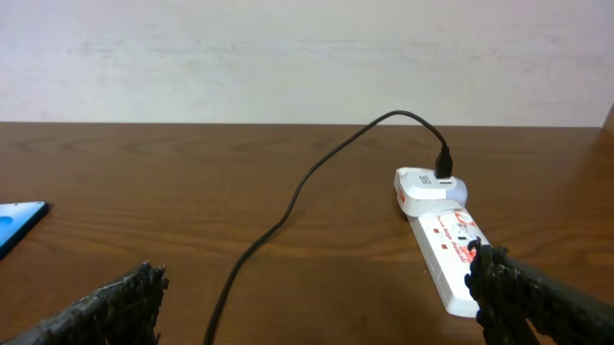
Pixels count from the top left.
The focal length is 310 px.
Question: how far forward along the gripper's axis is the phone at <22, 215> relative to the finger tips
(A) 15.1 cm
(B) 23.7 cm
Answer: B

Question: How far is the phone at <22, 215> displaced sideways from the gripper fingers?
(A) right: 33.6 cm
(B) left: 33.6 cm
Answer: B

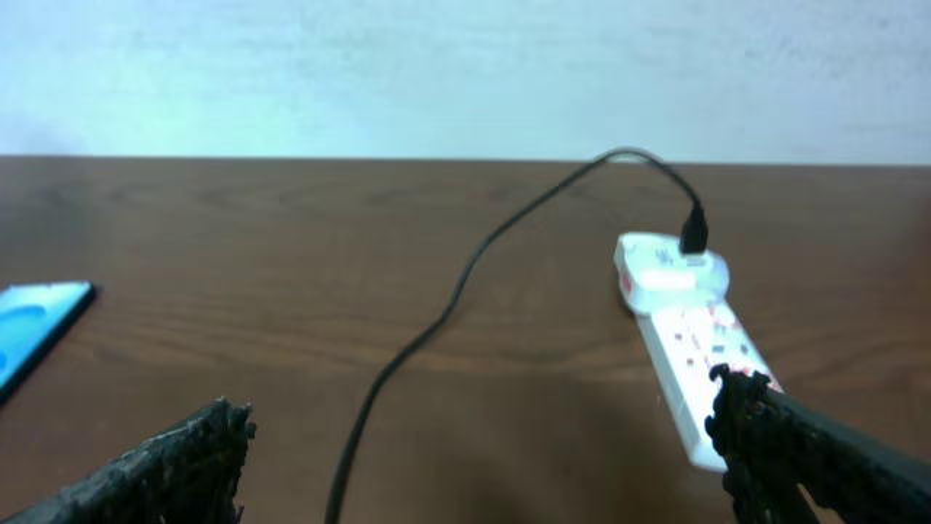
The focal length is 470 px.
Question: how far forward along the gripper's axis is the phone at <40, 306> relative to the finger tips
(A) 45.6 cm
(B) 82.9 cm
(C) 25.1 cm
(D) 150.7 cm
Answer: C

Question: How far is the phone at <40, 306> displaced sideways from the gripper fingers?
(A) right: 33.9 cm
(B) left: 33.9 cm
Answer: B

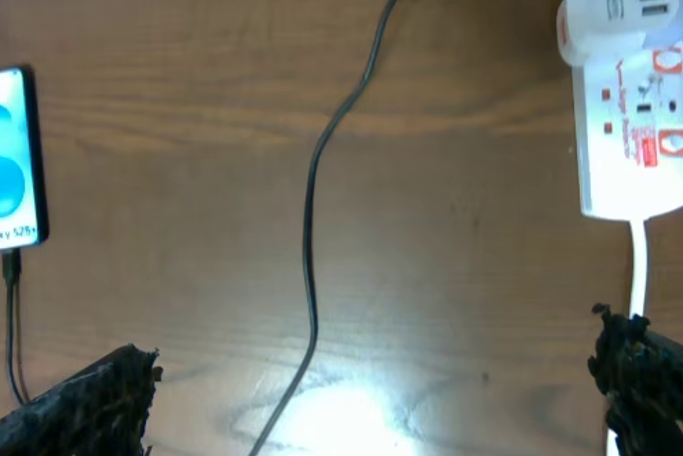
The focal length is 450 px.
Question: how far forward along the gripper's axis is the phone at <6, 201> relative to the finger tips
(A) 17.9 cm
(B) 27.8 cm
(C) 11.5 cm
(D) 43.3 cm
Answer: B

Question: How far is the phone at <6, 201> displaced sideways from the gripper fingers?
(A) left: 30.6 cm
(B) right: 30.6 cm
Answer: A

